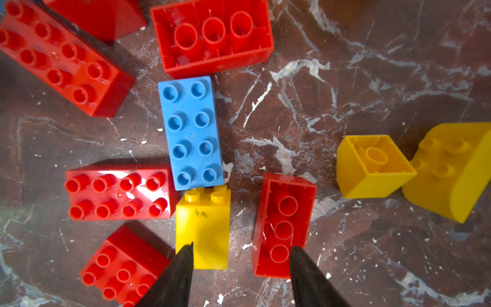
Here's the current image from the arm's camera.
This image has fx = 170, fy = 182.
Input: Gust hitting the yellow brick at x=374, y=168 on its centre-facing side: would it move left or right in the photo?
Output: right
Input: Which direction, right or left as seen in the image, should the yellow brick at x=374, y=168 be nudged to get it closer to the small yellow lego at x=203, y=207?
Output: left
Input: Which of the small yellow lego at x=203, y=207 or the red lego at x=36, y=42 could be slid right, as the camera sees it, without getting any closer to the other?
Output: the small yellow lego
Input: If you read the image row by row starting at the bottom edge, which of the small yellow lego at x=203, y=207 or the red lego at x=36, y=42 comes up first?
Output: the small yellow lego
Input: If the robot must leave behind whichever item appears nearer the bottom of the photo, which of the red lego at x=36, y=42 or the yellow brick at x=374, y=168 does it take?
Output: the red lego
